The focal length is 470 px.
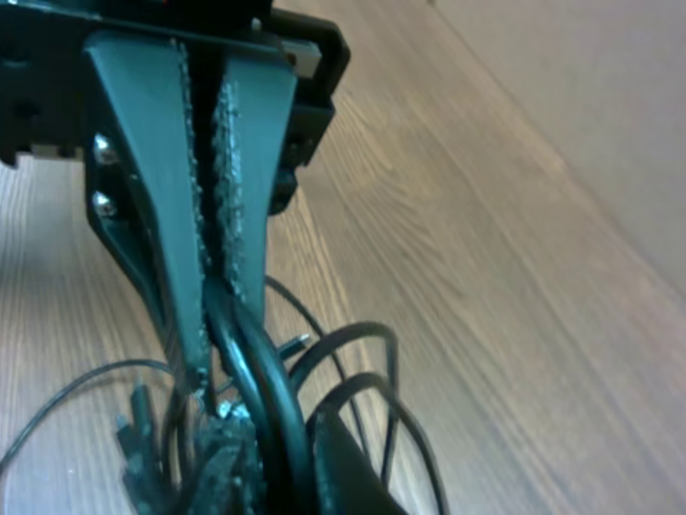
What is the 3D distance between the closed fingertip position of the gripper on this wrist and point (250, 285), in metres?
0.030

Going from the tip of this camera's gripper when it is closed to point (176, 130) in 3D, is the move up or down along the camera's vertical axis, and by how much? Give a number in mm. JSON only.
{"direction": "up", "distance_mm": 63}

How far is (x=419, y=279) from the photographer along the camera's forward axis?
0.481 metres

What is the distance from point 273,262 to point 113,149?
34.5 centimetres

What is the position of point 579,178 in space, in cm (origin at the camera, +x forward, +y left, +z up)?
(64.4, -31.0, 10.5)

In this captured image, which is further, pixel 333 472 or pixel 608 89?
pixel 608 89

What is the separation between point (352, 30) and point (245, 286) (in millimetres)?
772

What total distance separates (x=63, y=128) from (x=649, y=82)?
62.0cm

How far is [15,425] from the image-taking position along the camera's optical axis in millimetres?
314

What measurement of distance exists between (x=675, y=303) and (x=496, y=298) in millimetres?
211

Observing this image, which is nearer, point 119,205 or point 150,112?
point 150,112

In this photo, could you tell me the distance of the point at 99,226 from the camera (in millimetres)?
128

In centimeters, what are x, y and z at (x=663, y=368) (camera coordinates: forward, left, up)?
(48.0, -30.9, -10.7)

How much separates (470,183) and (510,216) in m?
0.062

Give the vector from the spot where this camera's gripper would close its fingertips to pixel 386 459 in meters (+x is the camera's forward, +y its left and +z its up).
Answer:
(0.268, -0.043, -0.122)

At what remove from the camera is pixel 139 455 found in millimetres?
320

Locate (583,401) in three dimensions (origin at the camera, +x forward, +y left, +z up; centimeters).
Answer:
(43.8, -21.4, -12.9)

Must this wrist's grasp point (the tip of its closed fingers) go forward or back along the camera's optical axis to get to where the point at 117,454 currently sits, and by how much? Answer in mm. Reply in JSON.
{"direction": "forward", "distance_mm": 226}

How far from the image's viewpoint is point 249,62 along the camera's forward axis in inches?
4.50

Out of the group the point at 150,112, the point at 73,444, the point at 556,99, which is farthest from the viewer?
the point at 556,99

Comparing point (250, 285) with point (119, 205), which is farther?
point (119, 205)

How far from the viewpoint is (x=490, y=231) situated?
1.793ft

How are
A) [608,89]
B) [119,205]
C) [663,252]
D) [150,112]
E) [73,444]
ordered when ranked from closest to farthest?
[150,112] → [119,205] → [73,444] → [663,252] → [608,89]

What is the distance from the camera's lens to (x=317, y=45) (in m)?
0.143

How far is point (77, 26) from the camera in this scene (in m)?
0.098

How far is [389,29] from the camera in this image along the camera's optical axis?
79.7cm
